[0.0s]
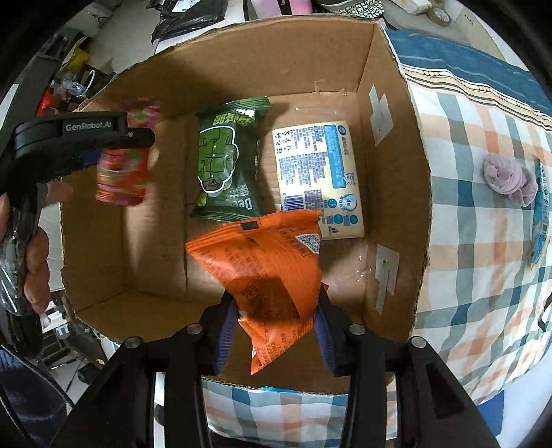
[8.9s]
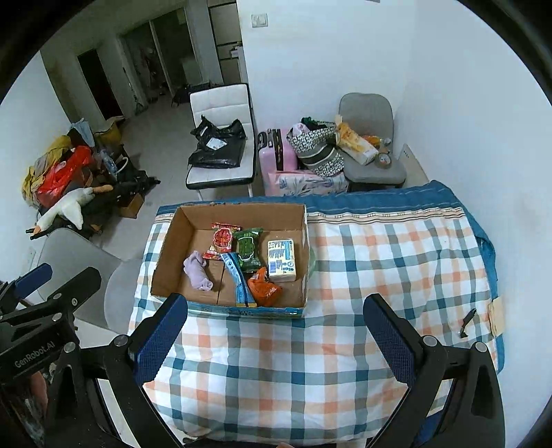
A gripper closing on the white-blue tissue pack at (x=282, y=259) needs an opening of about sixty-three millimetres.
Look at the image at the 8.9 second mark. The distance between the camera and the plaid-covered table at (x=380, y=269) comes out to four hundred ninety-eight millimetres.
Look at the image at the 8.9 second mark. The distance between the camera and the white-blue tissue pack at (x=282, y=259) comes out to four hundred eighty-one millimetres.
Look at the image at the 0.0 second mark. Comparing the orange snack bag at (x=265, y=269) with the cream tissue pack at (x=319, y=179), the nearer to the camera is the orange snack bag.
